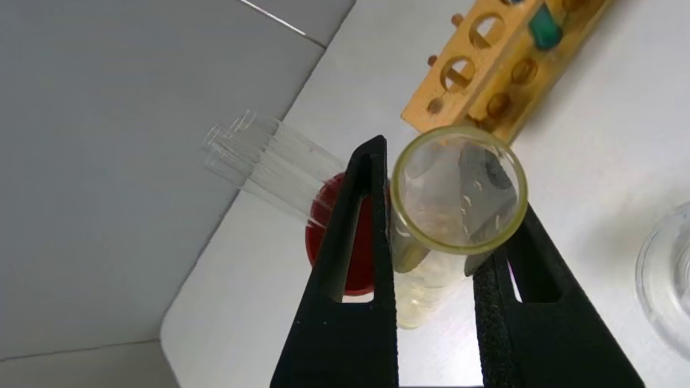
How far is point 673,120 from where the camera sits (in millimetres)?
280

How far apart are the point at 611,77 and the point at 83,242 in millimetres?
469

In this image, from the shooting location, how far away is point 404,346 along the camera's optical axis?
0.384m

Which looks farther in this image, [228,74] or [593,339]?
[228,74]

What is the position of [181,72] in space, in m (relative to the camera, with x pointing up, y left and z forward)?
(0.104, 0.138, 0.415)

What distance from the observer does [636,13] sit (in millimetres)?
300

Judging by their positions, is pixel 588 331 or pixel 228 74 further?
pixel 228 74

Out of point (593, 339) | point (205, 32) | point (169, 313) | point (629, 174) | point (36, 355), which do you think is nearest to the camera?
point (593, 339)

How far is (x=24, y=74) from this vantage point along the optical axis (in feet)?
1.160

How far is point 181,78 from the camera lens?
0.418 m

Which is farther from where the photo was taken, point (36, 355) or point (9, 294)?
point (36, 355)

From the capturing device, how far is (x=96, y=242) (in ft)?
1.574

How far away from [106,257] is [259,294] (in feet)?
0.507

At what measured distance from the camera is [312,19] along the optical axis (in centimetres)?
45.1

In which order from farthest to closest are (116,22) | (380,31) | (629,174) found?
1. (380,31)
2. (116,22)
3. (629,174)

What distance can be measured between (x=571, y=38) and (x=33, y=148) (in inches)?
16.12

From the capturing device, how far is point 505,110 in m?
0.339

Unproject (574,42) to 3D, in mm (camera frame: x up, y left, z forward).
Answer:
(104, -157, 312)

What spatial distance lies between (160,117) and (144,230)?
0.433 feet

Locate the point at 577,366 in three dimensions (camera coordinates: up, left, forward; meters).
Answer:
(-0.025, -0.034, 0.068)

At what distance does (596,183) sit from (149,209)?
40.0 cm

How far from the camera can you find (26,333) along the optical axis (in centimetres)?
50.4

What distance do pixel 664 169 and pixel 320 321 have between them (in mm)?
286
